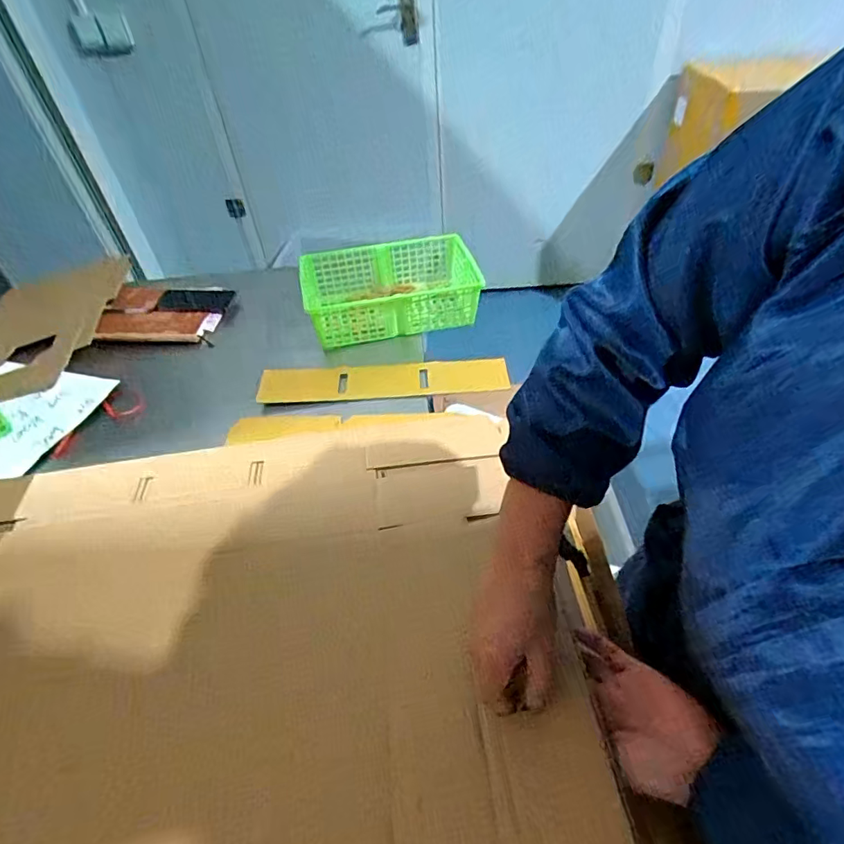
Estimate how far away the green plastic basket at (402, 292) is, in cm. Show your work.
Edge pixels: (302, 305), (482, 273)
Physical size ≈ 36.6 cm
Size in pixels = sqrt((482 - 302)^2 + (305 - 273)^2) = 183 px
Focal length ≈ 500 px
Depth = focal length * physical size / size in pixels = 500 * 36.6 / 183 = 100.0 cm
